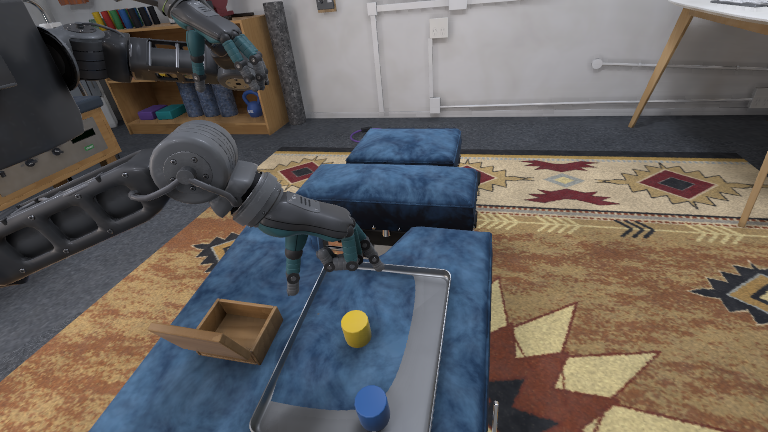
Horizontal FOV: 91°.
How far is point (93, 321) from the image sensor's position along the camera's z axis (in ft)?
4.58

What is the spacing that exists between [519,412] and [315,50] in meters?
2.85

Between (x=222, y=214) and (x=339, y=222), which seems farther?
(x=339, y=222)

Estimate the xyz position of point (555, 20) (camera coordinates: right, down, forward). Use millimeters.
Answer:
(1129, -1287, 2501)

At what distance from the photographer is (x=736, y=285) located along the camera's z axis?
127.1 centimetres

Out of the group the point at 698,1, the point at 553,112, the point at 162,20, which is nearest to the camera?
the point at 698,1

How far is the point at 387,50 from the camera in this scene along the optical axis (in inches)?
112.57

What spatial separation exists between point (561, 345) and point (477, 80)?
7.188 ft

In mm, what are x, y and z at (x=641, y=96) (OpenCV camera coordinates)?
(1772, -822, 2614)

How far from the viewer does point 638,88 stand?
2593 mm

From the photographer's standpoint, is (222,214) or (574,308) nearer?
(222,214)

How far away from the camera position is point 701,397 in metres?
0.97

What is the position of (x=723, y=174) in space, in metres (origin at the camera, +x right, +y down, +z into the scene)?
(1.686, -0.206, 1.886)

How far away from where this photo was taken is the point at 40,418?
108.1 cm

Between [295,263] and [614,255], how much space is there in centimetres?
139.0

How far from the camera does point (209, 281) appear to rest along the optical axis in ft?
2.35

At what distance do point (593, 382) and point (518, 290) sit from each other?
0.38 m

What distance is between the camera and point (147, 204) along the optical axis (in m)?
0.38

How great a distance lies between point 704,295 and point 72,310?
2267mm

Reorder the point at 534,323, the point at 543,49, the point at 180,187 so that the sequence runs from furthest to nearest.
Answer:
the point at 543,49, the point at 534,323, the point at 180,187

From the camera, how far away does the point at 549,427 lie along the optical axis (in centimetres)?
93.7

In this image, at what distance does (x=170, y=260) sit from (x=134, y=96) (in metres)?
2.46

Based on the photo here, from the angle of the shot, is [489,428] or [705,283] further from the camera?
[705,283]
